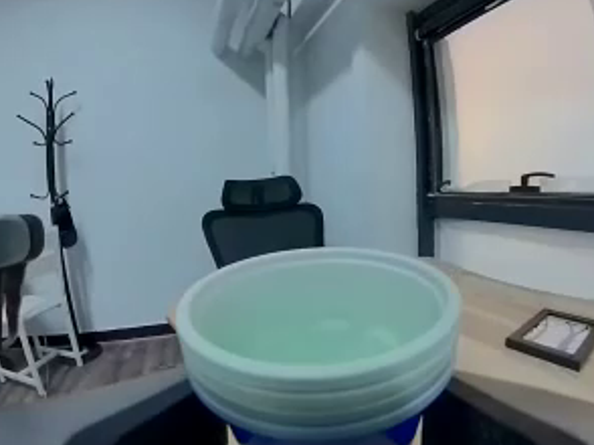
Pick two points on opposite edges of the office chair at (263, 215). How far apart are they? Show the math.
Real size ≈ 47.9 cm
Edge pixels: (202, 229), (314, 204)
Apparent size = √((314 − 202)² + (229 − 204)²) = 115 px
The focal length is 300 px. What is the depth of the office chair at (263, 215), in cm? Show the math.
Depth = focal length × real size ÷ apparent size = 300 × 47.9 ÷ 115 = 125.0 cm
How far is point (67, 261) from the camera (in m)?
1.660
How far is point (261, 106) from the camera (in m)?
2.027
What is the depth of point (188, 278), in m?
2.012
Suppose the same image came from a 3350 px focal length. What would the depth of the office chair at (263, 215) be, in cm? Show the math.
Depth = focal length × real size ÷ apparent size = 3350 × 47.9 ÷ 115 = 1395.3 cm
